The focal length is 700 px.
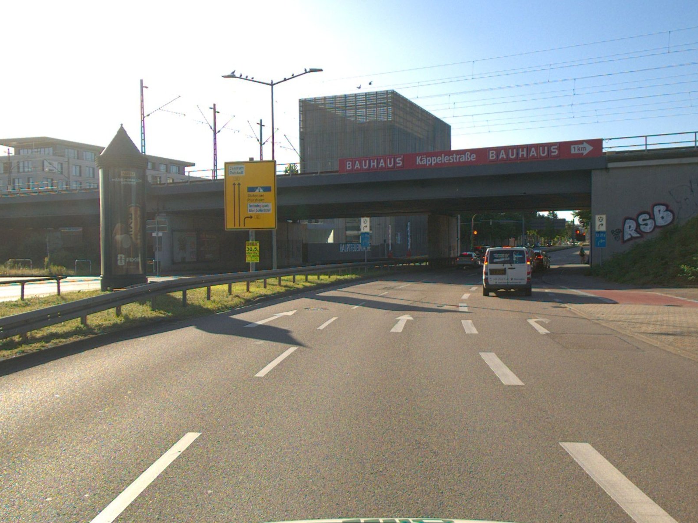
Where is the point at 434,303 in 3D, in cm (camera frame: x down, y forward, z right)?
(144, 2547, 311)

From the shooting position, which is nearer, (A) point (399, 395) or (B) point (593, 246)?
(A) point (399, 395)

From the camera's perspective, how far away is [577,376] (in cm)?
964

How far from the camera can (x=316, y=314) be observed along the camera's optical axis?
1955 cm

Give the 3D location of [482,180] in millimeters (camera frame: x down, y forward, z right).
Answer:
(-5201, 47188, 9006)

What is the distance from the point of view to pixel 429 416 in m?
7.11

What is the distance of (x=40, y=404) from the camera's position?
7493 mm

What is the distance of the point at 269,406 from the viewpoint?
24.5ft

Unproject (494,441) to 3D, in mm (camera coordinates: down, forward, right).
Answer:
(1505, 6173, 1275)

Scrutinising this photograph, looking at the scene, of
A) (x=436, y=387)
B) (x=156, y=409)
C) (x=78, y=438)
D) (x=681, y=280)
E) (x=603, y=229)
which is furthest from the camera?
(x=603, y=229)

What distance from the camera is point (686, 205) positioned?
39483 mm

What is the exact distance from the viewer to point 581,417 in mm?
7143

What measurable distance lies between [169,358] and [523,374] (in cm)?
531

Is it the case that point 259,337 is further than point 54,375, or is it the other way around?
point 259,337

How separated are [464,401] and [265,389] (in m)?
2.35

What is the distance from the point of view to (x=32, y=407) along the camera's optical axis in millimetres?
7238

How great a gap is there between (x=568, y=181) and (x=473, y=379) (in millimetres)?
37736

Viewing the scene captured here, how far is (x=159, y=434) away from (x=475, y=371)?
528 centimetres

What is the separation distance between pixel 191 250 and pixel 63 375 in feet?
181

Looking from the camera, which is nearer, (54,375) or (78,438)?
(78,438)

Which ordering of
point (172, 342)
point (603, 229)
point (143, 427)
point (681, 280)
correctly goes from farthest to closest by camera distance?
1. point (603, 229)
2. point (681, 280)
3. point (172, 342)
4. point (143, 427)

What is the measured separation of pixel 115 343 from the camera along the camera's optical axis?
41.0 ft

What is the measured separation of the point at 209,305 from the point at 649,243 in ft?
93.1
